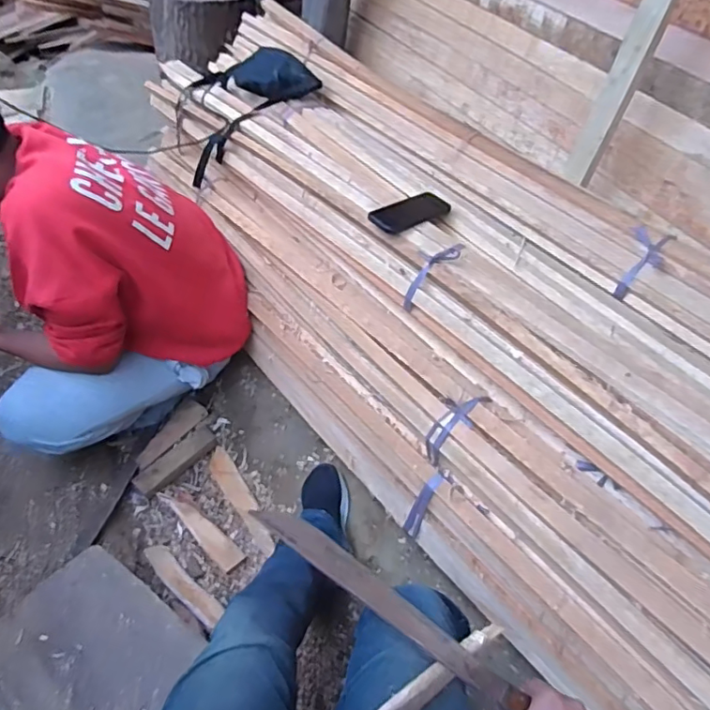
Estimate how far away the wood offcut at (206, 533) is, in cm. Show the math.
Opposite edges: (161, 493), (232, 571)
Real span parallel to the image plane: about 24.7 cm
Span in pixels = sqrt((232 - 161)^2 + (571 - 493)^2) = 105 px
Focal length: about 550 px
Distance from the camera = focal length * real span / span in pixels = 550 * 24.7 / 105 = 129.4 cm
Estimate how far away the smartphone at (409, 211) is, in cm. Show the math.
Opposite edges: (375, 226), (445, 201)
Real span parallel to the image plane: about 14.9 cm
Span in pixels = sqrt((445 - 375)^2 + (226 - 201)^2) = 74 px
Distance from the camera = focal length * real span / span in pixels = 550 * 14.9 / 74 = 110.7 cm
